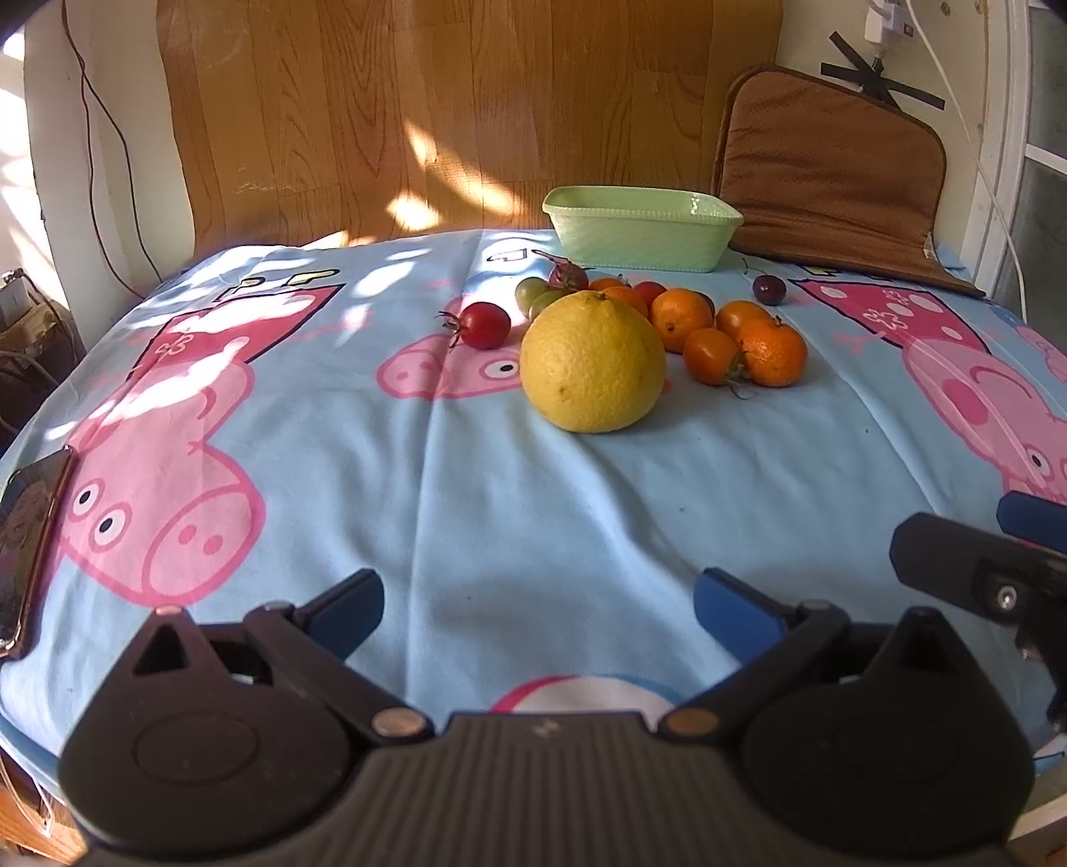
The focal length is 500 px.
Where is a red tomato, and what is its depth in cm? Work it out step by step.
Position in the image: (485, 324)
Endpoints: (454, 333), (510, 318)
Size in pixels = √((510 − 454)² + (333 − 318)²) = 58 px
Real size ≈ 3.3 cm
Distance = focal length × real size ÷ size in pixels = 500 × 3.3 ÷ 58 = 28.4 cm
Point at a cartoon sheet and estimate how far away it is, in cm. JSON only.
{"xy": [467, 481], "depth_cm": 20.4}
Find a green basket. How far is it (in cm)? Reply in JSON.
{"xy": [641, 231], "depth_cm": 36.3}
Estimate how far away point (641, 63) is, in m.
0.41
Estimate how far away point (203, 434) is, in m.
0.23
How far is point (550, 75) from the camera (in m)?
0.42
